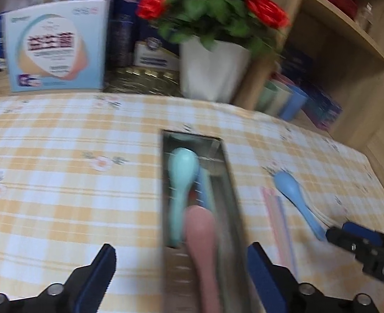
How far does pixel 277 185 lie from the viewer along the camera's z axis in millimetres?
355

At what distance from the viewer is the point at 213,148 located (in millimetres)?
345

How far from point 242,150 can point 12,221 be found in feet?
1.29

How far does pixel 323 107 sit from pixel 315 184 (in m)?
0.41

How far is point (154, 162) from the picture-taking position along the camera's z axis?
0.33 meters

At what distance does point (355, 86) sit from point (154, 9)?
675 mm

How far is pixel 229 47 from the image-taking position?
392 mm

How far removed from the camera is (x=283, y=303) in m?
0.06

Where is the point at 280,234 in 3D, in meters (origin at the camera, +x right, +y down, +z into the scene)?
(0.130, 0.110, 0.286)

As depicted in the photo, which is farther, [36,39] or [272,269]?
[36,39]

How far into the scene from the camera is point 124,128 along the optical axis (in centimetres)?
37.0

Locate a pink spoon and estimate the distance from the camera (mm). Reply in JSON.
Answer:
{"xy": [202, 264], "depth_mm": 212}

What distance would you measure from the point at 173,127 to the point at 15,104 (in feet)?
1.19

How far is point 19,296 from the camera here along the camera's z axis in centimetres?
13.7

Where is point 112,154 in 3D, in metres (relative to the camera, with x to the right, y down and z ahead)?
(-0.121, -0.006, 0.318)

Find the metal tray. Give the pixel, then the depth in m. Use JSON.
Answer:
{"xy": [247, 311], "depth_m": 0.182}

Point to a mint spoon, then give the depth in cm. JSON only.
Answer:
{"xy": [182, 178], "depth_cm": 29.8}

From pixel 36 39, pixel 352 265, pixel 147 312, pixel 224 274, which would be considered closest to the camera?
pixel 147 312

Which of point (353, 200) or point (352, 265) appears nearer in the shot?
point (352, 265)

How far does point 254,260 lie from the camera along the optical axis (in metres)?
0.10
